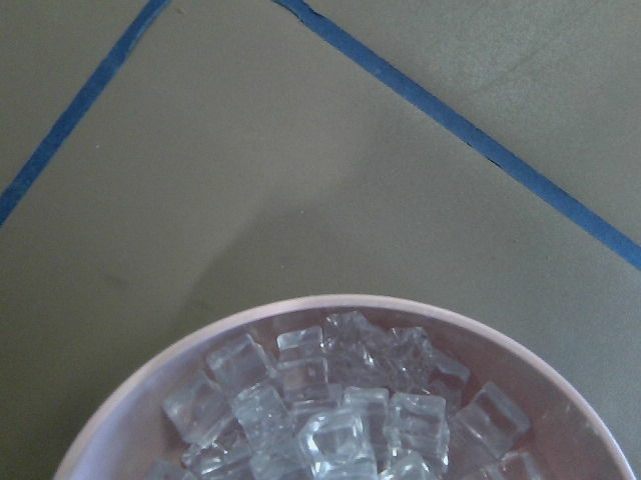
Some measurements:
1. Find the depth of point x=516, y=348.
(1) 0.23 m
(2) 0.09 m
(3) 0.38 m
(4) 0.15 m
(4)
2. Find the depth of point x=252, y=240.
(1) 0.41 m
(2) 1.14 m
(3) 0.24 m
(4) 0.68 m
(3)
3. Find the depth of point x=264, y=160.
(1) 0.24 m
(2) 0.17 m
(1)
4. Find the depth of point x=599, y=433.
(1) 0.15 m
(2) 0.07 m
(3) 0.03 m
(1)
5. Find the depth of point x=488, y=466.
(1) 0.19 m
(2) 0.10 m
(1)
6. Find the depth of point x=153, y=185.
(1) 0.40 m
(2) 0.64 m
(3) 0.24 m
(3)
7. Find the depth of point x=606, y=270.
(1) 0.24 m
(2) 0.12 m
(1)
